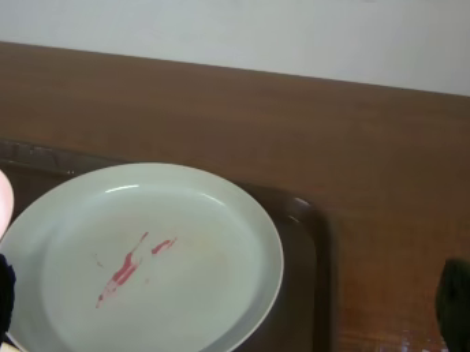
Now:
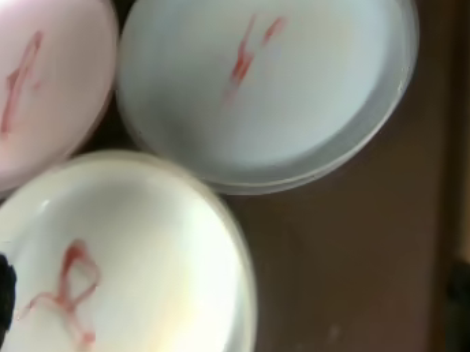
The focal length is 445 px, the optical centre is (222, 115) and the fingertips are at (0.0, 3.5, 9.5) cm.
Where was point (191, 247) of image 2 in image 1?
out of view
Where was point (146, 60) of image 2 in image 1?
[27, 255]
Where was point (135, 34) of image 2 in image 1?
[24, 226]
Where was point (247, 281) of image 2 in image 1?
out of view
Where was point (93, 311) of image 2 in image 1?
out of view
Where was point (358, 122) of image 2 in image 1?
[232, 335]
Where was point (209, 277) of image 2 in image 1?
out of view
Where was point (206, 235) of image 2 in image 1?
out of view
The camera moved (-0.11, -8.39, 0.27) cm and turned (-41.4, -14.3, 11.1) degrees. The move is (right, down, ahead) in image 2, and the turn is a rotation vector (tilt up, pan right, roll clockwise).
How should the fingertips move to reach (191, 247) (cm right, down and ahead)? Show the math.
Match in image 1: out of view, so can't triangulate
Depth ≈ 26.1 cm
Right of the camera = (x − centre x) × depth / focal length = (191 − 222) × 26.1 / 445 = -1.8 cm
Down from the camera = (y − centre y) × depth / focal length = (247 − 115) × 26.1 / 445 = 7.7 cm
Offset = (right, down, depth) − fingertips = (-1.8, 7.7, 26.1) − (0.0, 3.5, 9.5) = (-1.8, 4.2, 16.6) cm
Would the fingertips close on that exact spot? no
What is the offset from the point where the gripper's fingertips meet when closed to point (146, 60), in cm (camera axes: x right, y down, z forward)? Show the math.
Match in image 1: (27, 255)
Lens distortion: small
With the camera's turn undone = (27, 255) rotated by (41.4, 14.3, -11.1) degrees = (147, -56)
Parallax in y = -56 − 60 = -116 px
Pixels from centre = -56 − 115 = -171 px
Depth = (focal length × move down − pixels from centre × move ahead) / parallax = (445 × (-8.39) − (-171) × 0.27) / (-116) = (-3733.55 − (-46.17)) / (-116) = -3687.38 / (-116) = 31.8 cm
Right of the camera = (x − centre x) × depth / focal length = (146 − 222) × 31.8 / 445 = -5.4 cm
Down from the camera = (y − centre y) × depth / focal length = (60 − 115) × 31.8 / 445 = -3.9 cm
Offset = (right, down, depth) − fingertips = (-5.4, -3.9, 31.8) − (0.0, 3.5, 9.5) = (-5.4, -7.4, 22.3) cm
Would the fingertips close on that exact spot? no
